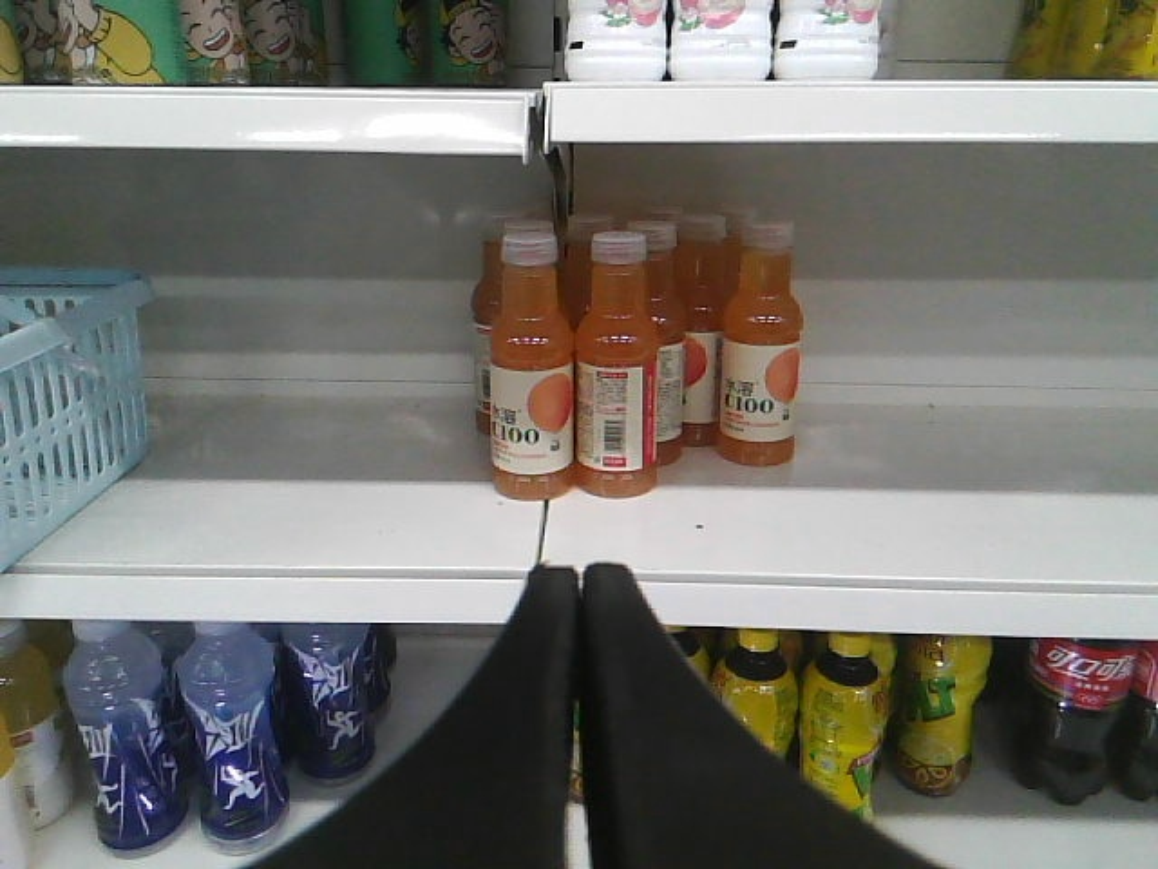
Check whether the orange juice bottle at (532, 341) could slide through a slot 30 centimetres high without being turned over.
Yep.
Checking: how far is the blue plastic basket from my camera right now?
63.1 centimetres.
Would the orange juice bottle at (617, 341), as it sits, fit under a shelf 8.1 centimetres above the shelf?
Nope.
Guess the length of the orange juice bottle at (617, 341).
19.7 centimetres.
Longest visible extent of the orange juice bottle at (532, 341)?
19.8 centimetres.
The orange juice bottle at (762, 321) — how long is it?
19.5 centimetres.
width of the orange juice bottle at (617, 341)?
5.8 centimetres.
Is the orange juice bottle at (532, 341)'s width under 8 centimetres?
Yep.
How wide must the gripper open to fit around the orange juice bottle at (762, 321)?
5.8 centimetres.
